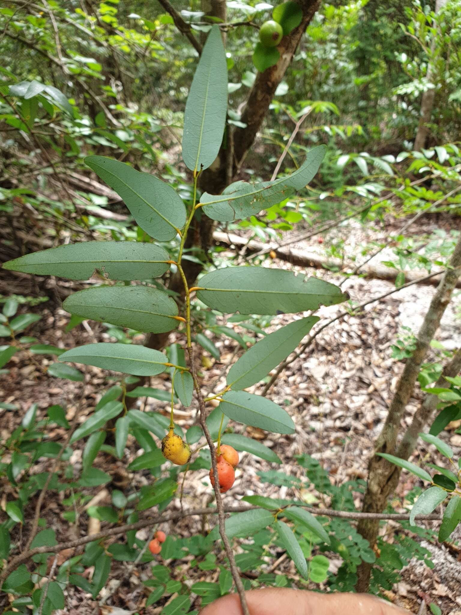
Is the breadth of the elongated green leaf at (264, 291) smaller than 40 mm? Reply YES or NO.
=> YES
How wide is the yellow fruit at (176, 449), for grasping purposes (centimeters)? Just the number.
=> 1.2
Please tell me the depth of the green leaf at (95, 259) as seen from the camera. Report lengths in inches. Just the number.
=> 6.6
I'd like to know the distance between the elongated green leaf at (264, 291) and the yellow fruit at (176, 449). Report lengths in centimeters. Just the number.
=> 9.0
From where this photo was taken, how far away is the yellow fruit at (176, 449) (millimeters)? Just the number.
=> 200
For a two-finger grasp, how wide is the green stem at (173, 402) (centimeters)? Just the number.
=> 0.1
